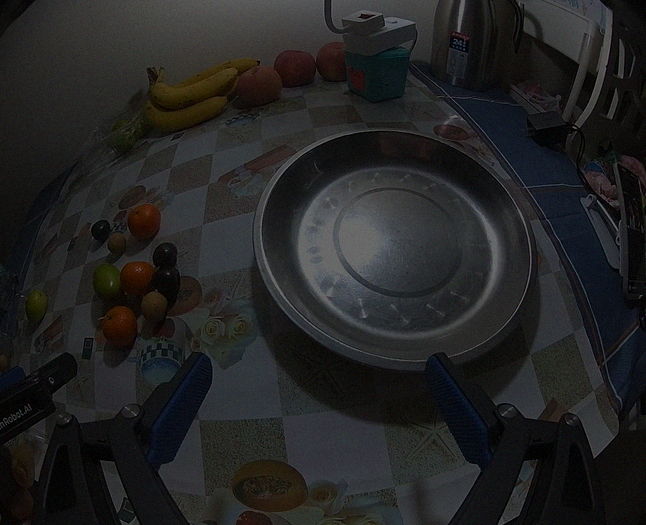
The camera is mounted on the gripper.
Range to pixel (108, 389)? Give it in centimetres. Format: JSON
{"value_cm": 17.0}
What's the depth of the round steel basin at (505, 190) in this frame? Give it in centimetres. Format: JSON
{"value_cm": 20.2}
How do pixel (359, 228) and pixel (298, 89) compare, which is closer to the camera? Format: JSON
{"value": "pixel (359, 228)"}
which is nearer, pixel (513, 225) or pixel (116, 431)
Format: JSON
{"value": "pixel (116, 431)"}
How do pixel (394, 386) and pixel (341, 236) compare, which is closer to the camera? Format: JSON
{"value": "pixel (394, 386)"}
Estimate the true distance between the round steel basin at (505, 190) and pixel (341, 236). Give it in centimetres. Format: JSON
{"value_cm": 16.5}
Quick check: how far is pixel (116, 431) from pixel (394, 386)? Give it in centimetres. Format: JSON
{"value_cm": 16.3}
